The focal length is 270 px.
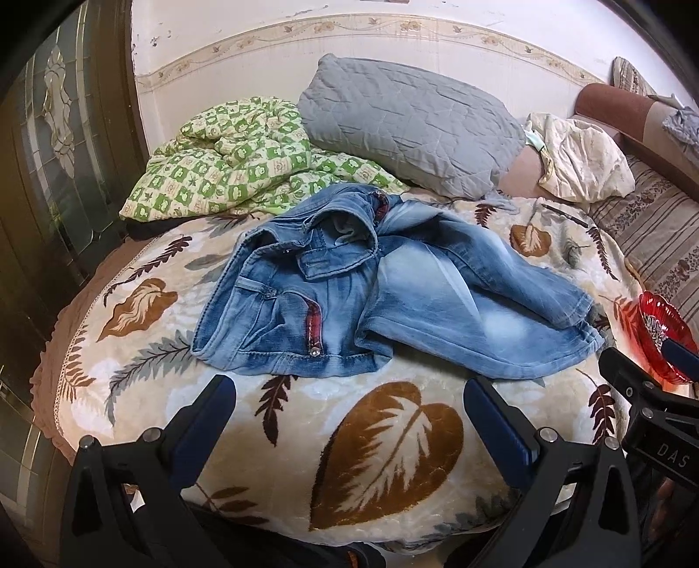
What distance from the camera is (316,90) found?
57.3cm

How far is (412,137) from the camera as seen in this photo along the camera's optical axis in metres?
0.507

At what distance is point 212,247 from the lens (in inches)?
17.45

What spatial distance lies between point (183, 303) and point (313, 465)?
0.906 ft

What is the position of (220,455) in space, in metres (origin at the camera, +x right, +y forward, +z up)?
(-0.113, 0.191, -0.138)

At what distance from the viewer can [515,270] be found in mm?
305

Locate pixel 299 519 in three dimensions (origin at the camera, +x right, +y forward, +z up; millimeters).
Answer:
(-39, 158, -174)

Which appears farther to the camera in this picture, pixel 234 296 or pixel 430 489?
pixel 234 296

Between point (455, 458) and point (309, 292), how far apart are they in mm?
228

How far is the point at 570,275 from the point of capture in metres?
0.297

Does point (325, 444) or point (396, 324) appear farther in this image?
point (396, 324)

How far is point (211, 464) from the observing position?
184mm

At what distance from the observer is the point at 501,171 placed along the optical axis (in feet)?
1.752

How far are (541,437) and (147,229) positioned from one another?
0.720 m

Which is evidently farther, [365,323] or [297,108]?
[297,108]

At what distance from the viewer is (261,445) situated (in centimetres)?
20.1

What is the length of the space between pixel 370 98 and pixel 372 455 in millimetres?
709

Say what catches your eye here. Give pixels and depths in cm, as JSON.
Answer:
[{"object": "grey pillow", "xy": [411, 122], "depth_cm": 50.8}, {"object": "jeans", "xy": [385, 297], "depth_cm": 26.5}, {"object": "green checked quilt", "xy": [245, 162], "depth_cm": 50.4}]
